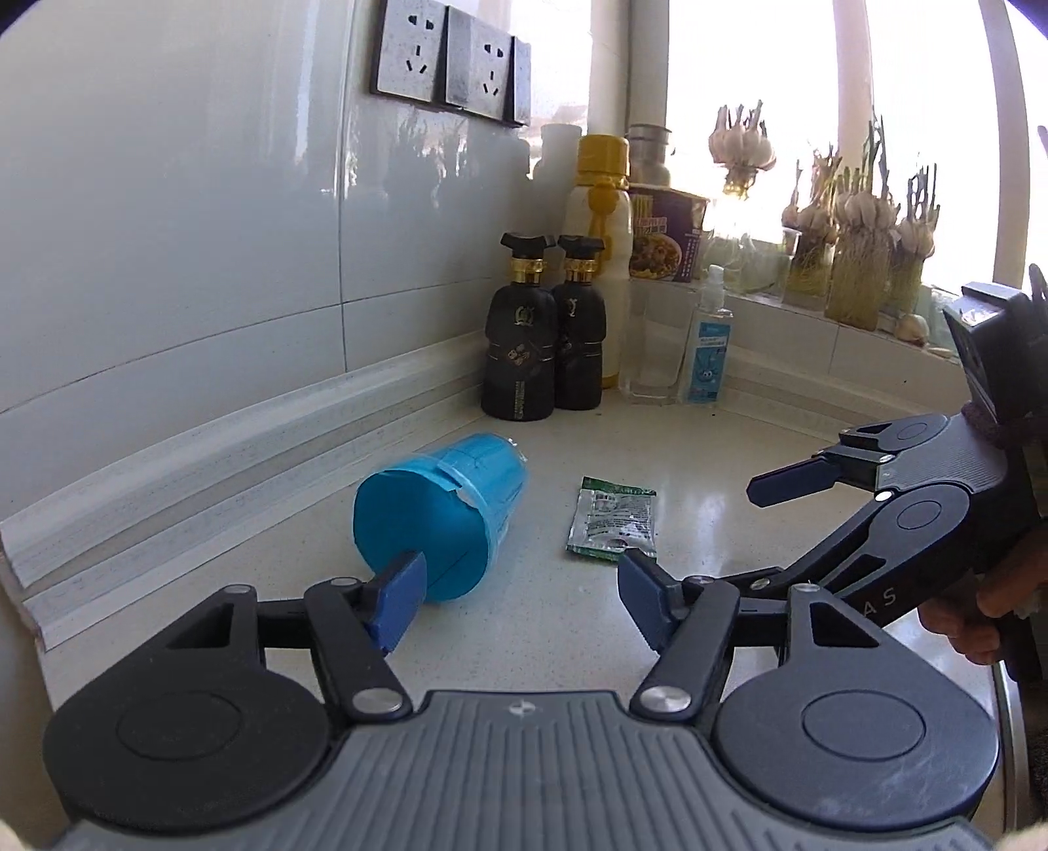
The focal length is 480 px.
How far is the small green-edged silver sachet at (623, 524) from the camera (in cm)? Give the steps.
True size: about 4.8 cm
Edges: (573, 514), (653, 530)
Size in pixels = sqrt((653 - 573)^2 + (530 - 514)^2) = 82 px
Depth = focal length * true size / size in pixels = 480 * 4.8 / 82 = 28.1 cm
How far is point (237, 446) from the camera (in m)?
0.229
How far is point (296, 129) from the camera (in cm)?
20.5
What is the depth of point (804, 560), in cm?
13.9
